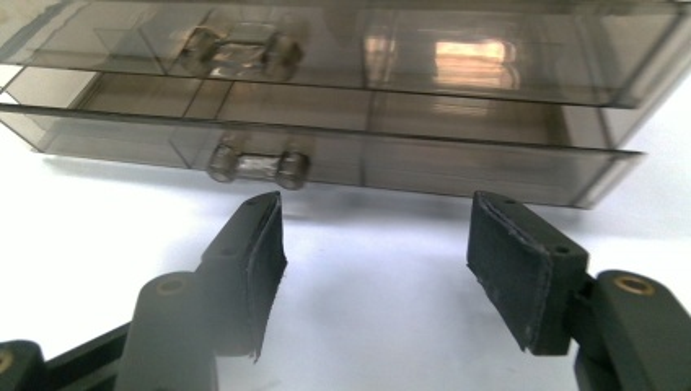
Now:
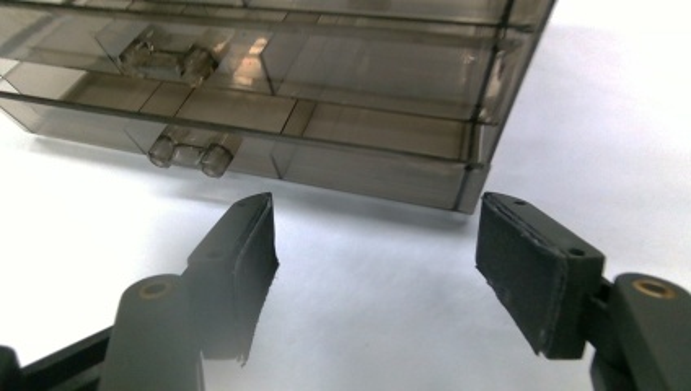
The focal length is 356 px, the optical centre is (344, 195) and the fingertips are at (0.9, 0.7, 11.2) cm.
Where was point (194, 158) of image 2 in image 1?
[267, 169]
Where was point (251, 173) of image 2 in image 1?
[331, 182]
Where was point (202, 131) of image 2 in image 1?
[272, 135]
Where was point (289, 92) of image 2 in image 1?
[380, 83]
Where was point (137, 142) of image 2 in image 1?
[183, 154]
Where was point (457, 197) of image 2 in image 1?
[579, 192]
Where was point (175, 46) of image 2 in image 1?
[247, 35]
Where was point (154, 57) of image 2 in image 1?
[221, 50]
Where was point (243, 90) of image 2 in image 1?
[325, 84]
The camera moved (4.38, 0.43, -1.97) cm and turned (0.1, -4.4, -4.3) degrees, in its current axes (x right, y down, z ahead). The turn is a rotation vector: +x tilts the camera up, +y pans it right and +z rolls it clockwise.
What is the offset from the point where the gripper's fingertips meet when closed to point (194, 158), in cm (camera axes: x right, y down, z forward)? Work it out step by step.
Match in image 1: (267, 169)
Lens distortion: small
With the camera's turn undone = (267, 169) rotated by (-0.1, 4.4, 4.3) degrees = (297, 165)
Parallax in x = 297 - 194 = 103 px
Pixels from centre = 297 - 344 = -47 px
Depth = (focal length * move right - pixels from centre * move ahead) / parallax = (356 * 4.38 - (-47) * (-1.97)) / 103 = (1559.28 - 92.59) / 103 = 1466.69 / 103 = 14.2 cm
Right of the camera = (x - centre x) * depth / focal length = (194 - 344) * 14.2 / 356 = -6.0 cm
Down from the camera = (y - centre y) * depth / focal length = (158 - 195) * 14.2 / 356 = -1.5 cm
Offset = (right, down, depth) - fingertips = (-6.0, -1.5, 14.2) - (0.9, 0.7, 11.2) = (-6.9, -2.2, 3.0) cm
If I closed now, would that point be between the fingertips? no
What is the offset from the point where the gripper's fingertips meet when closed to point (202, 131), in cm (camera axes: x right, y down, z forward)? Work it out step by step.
Match in image 1: (272, 135)
Lens distortion: small
With the camera's turn undone = (272, 135) rotated by (-0.1, 4.4, 4.3) degrees = (305, 132)
Parallax in x = 305 - 202 = 103 px
Pixels from centre = 305 - 344 = -39 px
Depth = (focal length * move right - pixels from centre * move ahead) / parallax = (356 * 4.38 - (-39) * (-1.97)) / 103 = (1559.28 - 76.83) / 103 = 1482.45 / 103 = 14.4 cm
Right of the camera = (x - centre x) * depth / focal length = (202 - 344) * 14.4 / 356 = -5.7 cm
Down from the camera = (y - centre y) * depth / focal length = (131 - 195) * 14.4 / 356 = -2.6 cm
Offset = (right, down, depth) - fingertips = (-5.7, -2.6, 14.4) - (0.9, 0.7, 11.2) = (-6.6, -3.3, 3.2) cm
If I closed now, would that point be between the fingertips? no
